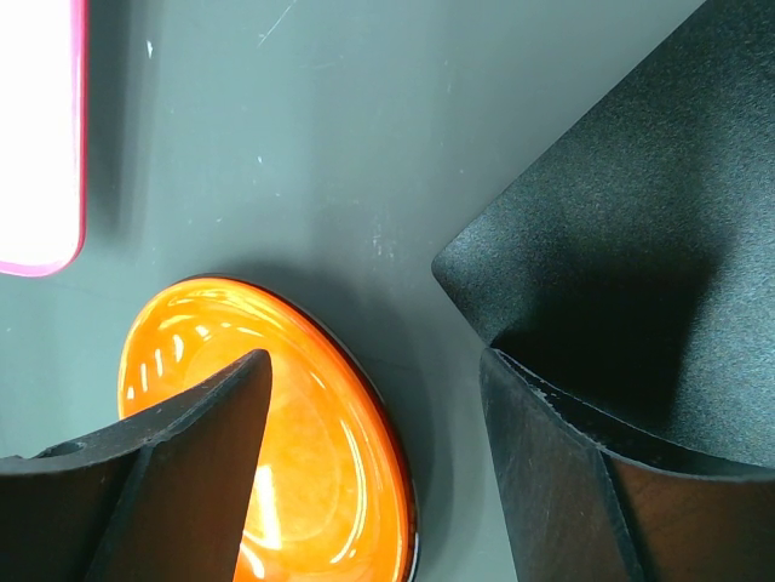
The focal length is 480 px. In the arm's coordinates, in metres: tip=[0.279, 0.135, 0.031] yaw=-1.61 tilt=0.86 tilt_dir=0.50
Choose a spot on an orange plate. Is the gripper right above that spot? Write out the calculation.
Orange plate: pixel (332, 508)
Spot straight below the gripper: (404, 345)
Offset right in the picture ≈ -0.025 m
Offset up in the picture ≈ -0.066 m
Picture right, in the arm's axes = (cos(yaw), sin(yaw)) = (cos(-1.61), sin(-1.61)) = (-0.039, -0.999)
Picture up, in the arm's axes = (-sin(yaw), cos(yaw)) = (0.999, -0.039)
Move = offset right * picture right + offset up * picture up = -0.025 * (-0.039, -0.999) + (-0.066) * (0.999, -0.039) = (-0.065, 0.028) m
Target = tip + move = (0.279, 0.135) + (-0.065, 0.028) = (0.214, 0.163) m
Length of the move = sqrt((-0.065)^2 + 0.028^2) = 0.071 m
Lined up (within 0.02 m)? 0.071 >= 0.02, so no
